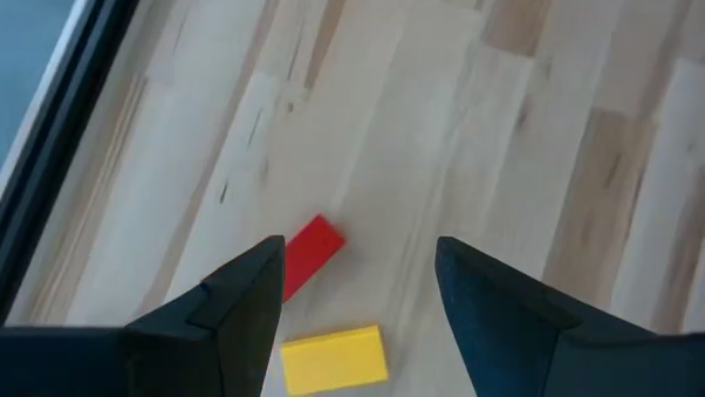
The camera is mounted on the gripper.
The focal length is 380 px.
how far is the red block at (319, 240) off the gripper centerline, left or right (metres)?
0.019 left
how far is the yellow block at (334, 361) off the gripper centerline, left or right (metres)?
0.010 left
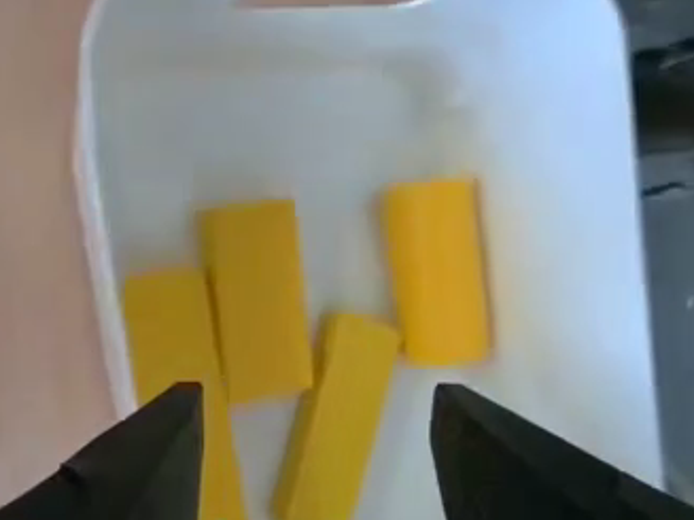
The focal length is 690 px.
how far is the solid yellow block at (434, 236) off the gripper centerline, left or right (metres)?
0.045 right
